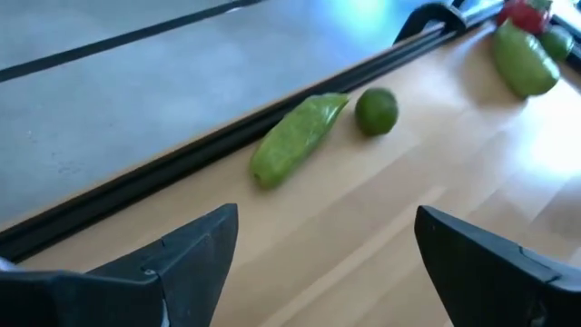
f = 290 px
Please identify which of the surface at (490,118) and the surface at (483,271) is nearest the camera. -> The surface at (483,271)
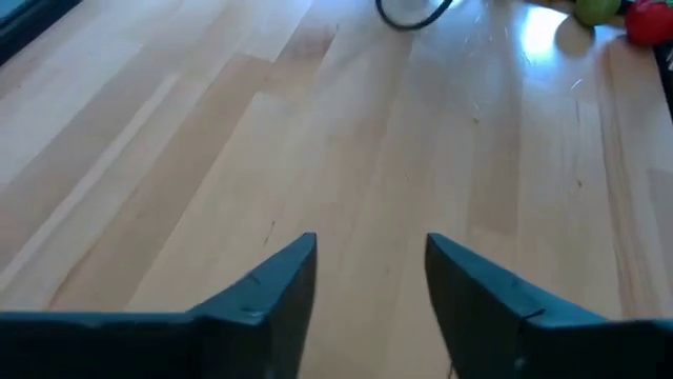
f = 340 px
Please identify which of the surface at (502,356) and the surface at (115,296) is nearest the camera. -> The surface at (502,356)
